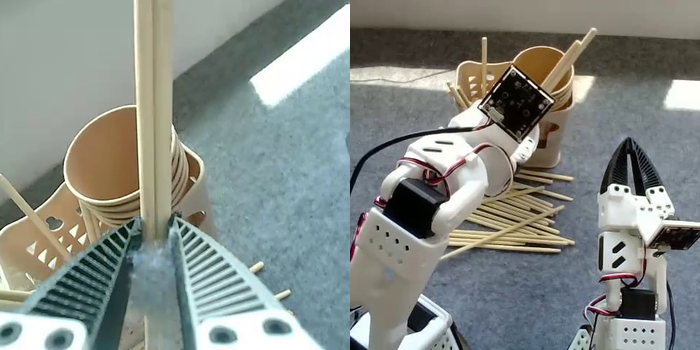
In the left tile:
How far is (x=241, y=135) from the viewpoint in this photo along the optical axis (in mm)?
442

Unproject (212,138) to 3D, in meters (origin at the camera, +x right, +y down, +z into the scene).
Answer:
(0.051, -0.050, 0.452)

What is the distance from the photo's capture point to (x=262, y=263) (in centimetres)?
33.1

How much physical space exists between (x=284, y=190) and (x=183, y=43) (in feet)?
0.944

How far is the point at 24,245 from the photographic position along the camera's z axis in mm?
244

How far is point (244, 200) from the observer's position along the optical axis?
0.384 metres

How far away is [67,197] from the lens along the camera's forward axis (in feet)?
0.807

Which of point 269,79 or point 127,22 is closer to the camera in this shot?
point 127,22

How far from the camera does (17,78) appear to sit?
398 mm

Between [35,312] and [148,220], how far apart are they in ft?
0.190

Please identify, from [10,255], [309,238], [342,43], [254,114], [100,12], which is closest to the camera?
[10,255]

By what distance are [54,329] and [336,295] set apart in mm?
295

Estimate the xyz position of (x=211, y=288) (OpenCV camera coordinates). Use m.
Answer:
(0.010, 0.032, 0.093)

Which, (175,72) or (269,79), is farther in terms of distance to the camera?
(175,72)

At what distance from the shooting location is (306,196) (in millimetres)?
367

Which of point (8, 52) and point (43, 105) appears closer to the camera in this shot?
point (8, 52)

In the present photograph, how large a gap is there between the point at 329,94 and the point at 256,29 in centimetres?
20.0

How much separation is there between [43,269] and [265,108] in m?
0.346

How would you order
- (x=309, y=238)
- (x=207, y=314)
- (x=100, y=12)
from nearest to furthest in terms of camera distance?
(x=207, y=314)
(x=309, y=238)
(x=100, y=12)

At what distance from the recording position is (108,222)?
0.701ft

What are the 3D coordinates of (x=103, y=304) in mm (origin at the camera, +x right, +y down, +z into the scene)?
(-19, 35, 88)

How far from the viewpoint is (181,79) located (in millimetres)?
544

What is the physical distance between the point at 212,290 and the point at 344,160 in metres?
0.345
